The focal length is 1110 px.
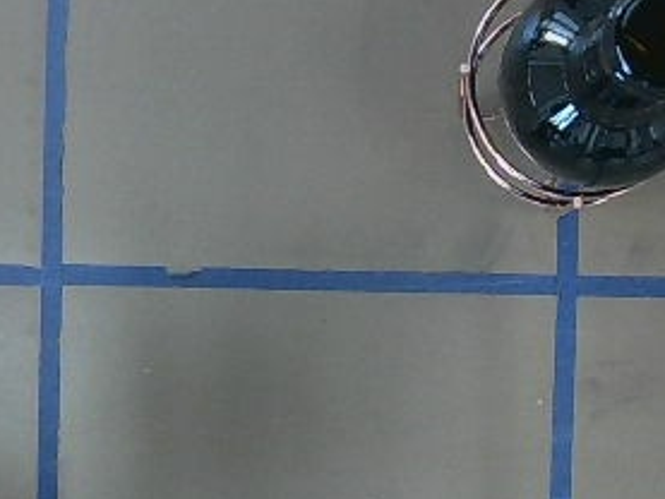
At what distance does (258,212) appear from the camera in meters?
0.54

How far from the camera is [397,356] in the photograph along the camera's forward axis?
52.6 centimetres

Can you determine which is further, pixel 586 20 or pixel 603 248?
pixel 603 248

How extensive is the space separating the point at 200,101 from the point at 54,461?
0.19 m

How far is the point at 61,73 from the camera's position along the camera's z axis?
0.55 meters

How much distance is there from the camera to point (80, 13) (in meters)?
0.55

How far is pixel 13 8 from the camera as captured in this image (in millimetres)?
549

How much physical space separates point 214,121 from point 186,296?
0.277 feet

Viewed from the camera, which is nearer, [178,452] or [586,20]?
[586,20]

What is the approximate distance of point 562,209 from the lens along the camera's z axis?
517 millimetres

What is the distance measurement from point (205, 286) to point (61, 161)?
90 millimetres

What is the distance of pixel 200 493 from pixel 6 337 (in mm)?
119

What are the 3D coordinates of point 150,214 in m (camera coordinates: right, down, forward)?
(-0.086, -0.016, 0.541)

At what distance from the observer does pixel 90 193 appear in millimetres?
544

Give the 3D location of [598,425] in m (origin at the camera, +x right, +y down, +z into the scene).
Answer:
(0.126, 0.084, 0.514)

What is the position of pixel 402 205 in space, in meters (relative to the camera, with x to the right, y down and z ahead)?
(0.033, -0.021, 0.527)

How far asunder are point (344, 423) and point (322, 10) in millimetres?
196

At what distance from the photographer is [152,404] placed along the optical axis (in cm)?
54.0

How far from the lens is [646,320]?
0.51 metres

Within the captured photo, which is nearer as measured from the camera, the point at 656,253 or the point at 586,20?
the point at 586,20

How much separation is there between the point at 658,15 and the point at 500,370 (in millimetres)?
280
